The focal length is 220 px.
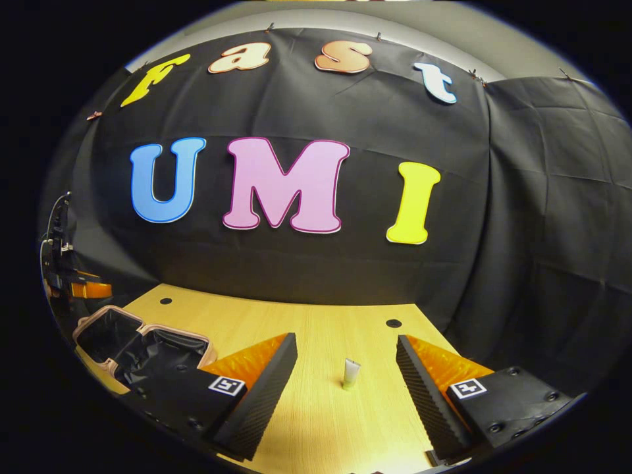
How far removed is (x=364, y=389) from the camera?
0.35 meters

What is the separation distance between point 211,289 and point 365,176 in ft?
2.37

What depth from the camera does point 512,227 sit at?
55.6 cm

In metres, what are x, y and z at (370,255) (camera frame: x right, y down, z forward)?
(0.179, 0.070, 0.670)

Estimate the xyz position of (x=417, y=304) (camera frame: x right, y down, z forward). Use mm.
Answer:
(399, 310, 735)

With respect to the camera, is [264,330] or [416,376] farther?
[264,330]

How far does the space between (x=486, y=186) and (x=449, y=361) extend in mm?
911

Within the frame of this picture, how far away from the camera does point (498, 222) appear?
2.031ft

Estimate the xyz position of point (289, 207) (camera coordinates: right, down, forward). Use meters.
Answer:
(-0.081, -0.099, 0.622)

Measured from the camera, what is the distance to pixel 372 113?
22.21 inches

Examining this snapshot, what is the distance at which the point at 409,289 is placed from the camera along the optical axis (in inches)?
28.24

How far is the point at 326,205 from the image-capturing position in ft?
2.04

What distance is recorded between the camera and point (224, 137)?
0.56 m

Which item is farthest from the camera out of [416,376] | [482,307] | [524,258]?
[482,307]

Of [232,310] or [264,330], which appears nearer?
[264,330]

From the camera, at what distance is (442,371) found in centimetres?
7.2

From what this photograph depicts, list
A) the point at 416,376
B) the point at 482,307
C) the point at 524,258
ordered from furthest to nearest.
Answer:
the point at 482,307 → the point at 524,258 → the point at 416,376

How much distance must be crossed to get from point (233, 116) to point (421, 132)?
0.64 m

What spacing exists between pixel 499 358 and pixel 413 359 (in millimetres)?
967

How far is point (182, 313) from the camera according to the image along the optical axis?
607 millimetres

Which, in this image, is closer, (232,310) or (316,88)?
(316,88)

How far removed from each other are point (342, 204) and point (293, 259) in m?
0.25

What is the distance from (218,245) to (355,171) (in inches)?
20.32
